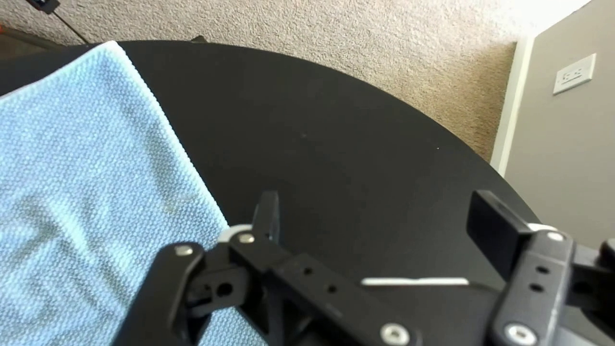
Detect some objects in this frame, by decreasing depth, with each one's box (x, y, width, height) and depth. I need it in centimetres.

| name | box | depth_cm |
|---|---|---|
| white electrical outlet | [553, 53, 43, 42] | 103.4 |
| light blue towel | [0, 42, 262, 304] | 36.8 |

